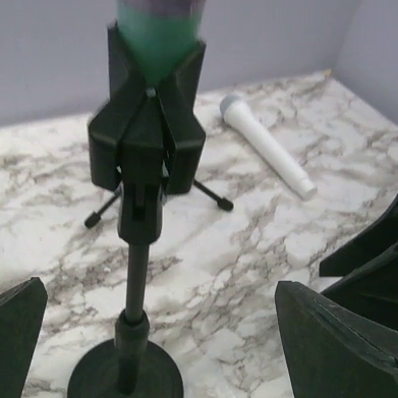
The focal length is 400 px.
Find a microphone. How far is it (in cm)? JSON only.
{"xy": [159, 17], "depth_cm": 14.4}
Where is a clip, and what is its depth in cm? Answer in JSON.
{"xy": [148, 126], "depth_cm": 13.8}
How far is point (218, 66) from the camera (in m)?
0.741
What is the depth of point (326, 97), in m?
0.809
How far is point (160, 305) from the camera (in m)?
0.450
